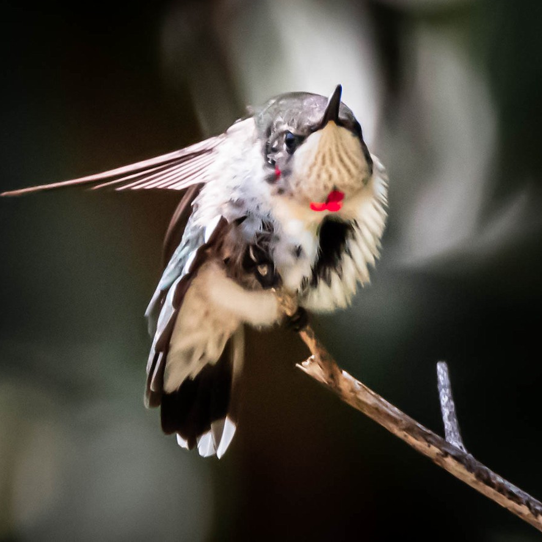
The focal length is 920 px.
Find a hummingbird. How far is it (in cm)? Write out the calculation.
Location: (251, 246)
Edges: (163, 428), (336, 88)
Apparent size = sqrt((336 - 163)^2 + (428 - 88)^2) = 381 px
True size: about 7.2 cm
Depth = focal length * true size / apparent size = 920 * 7.2 / 381 = 17.4 cm
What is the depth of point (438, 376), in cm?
18.7
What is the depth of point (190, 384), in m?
0.19
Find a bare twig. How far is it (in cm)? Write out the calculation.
Location: (448, 407)
Edges: (440, 362), (456, 447)
Apparent size = sqrt((456 - 440)^2 + (447 - 362)^2) = 86 px
True size: about 1.7 cm
Depth = focal length * true size / apparent size = 920 * 1.7 / 86 = 18.2 cm
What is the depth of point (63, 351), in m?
0.18
